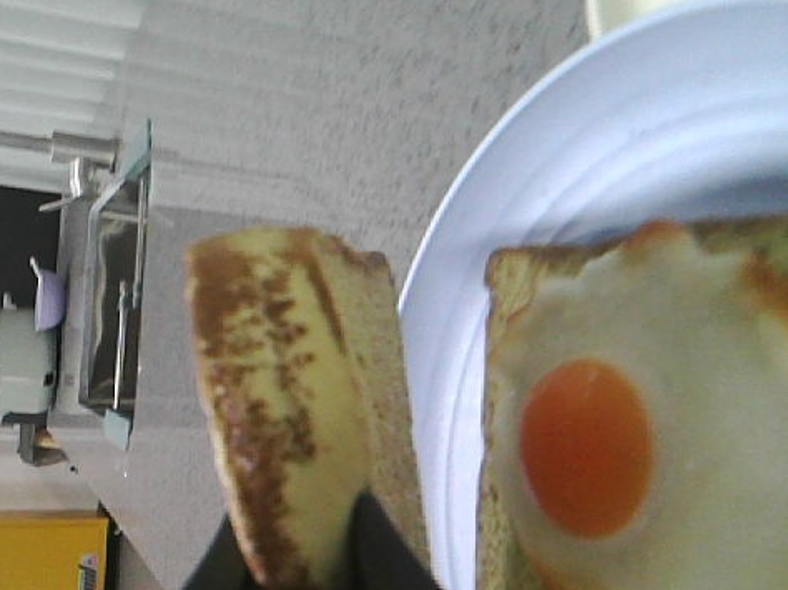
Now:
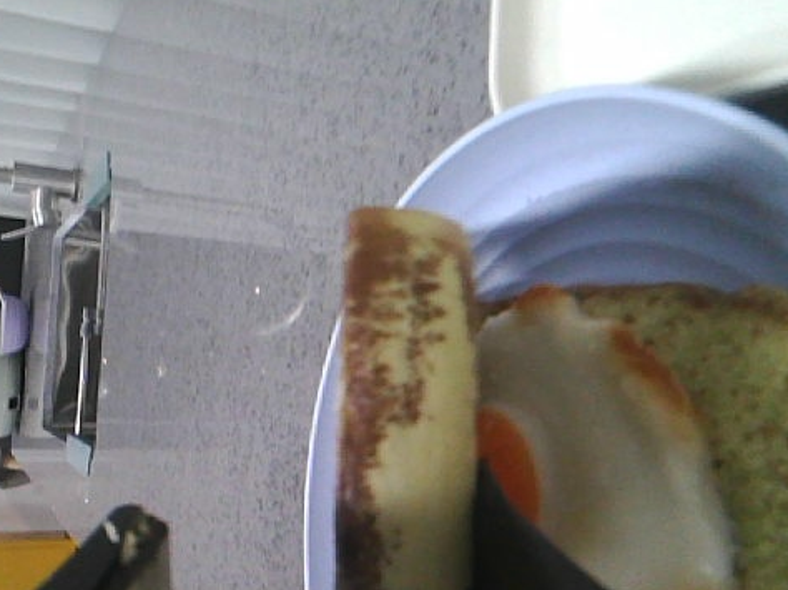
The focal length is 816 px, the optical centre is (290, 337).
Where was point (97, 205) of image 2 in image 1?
[135, 175]
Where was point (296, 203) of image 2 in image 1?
[353, 160]
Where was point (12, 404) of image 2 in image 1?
[48, 380]
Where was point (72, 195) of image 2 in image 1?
[110, 166]
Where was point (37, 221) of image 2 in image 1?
[75, 193]
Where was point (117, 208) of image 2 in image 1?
[155, 180]
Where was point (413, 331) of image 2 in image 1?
moved
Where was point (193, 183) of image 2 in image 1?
[238, 148]
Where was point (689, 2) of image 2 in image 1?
out of view
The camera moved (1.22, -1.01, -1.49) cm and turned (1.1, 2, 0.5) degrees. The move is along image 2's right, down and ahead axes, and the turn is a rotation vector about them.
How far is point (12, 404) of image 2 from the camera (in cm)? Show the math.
Match in image 1: (48, 380)
Lens distortion: small
Corrected for the turn = (48, 380) rotated by (-1.1, -2, -0.5) degrees = (17, 399)
Parallax in x = 17 − 12 = 5 px, too small to triangulate
Depth ≈ 176.9 cm
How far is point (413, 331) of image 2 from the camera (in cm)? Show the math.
Match in image 1: it moved, so can't triangulate
Depth ≈ 10.5 cm
